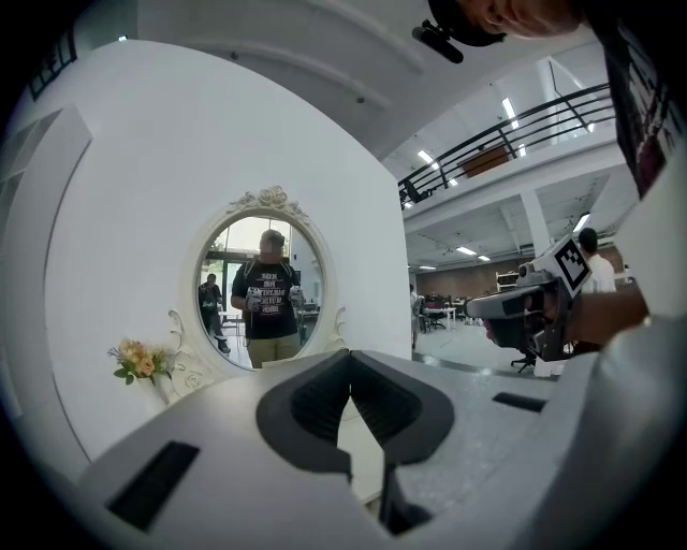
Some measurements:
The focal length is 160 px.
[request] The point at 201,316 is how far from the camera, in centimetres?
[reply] 39.7 cm.
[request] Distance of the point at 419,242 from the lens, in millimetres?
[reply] 3983 mm.
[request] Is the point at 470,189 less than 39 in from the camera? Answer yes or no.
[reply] No.
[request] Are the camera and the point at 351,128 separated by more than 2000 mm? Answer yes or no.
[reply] Yes.
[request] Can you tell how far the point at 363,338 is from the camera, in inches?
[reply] 27.4 in.
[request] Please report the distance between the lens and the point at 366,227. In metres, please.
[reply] 0.797 m.
